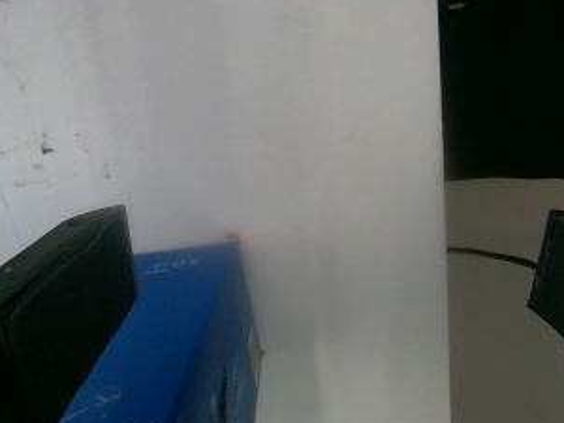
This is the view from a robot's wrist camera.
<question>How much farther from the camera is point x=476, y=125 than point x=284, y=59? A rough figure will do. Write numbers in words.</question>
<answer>fifteen centimetres</answer>
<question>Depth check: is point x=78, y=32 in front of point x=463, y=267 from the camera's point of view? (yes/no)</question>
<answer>yes</answer>
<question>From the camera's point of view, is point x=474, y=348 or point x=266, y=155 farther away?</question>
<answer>point x=474, y=348</answer>
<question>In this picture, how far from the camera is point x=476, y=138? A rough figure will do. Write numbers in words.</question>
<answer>forty-one centimetres</answer>
